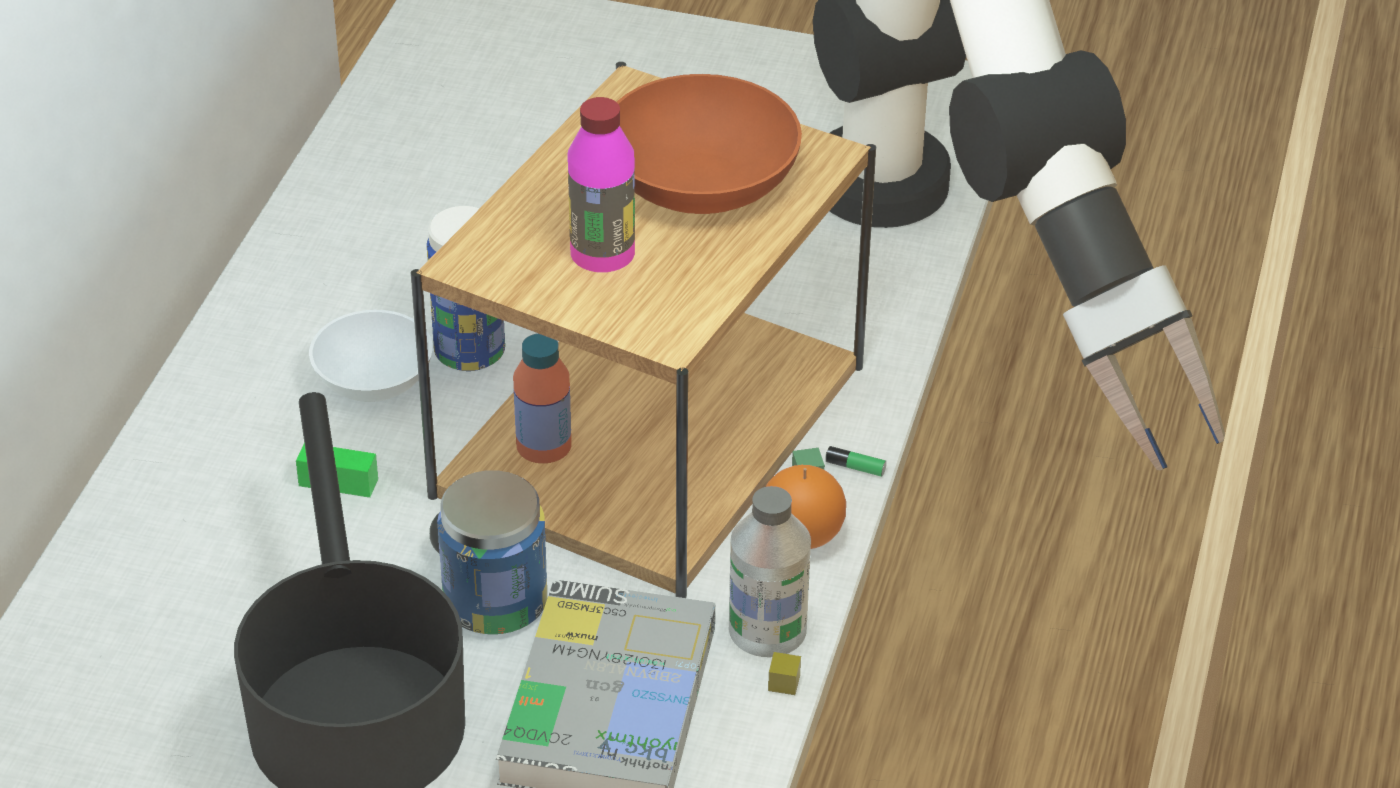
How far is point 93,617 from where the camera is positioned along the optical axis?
229.9 centimetres

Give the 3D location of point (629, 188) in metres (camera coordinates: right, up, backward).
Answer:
(-0.054, 0.157, -2.206)

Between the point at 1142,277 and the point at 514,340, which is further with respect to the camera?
the point at 514,340

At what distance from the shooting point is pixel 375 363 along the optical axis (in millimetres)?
2523

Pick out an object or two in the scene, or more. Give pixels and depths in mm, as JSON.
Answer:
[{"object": "bottle", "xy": [601, 190], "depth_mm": 2192}]

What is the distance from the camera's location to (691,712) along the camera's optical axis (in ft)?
7.274

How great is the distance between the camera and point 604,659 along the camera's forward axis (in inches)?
87.77

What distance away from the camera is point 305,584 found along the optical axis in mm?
2213

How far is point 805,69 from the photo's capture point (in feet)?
9.389

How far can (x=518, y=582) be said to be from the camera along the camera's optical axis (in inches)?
88.57

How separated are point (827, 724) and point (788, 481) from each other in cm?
106.5

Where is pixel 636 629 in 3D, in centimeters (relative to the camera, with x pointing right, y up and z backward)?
(-5.0, -18.4, -225.3)

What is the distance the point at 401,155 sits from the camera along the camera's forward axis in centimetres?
275.2

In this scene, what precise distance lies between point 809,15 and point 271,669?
7.796 feet

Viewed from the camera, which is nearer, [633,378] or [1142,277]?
[1142,277]

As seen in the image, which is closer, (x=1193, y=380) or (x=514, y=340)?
(x=1193, y=380)

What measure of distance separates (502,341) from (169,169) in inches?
16.47

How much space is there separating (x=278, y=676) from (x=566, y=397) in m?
0.335
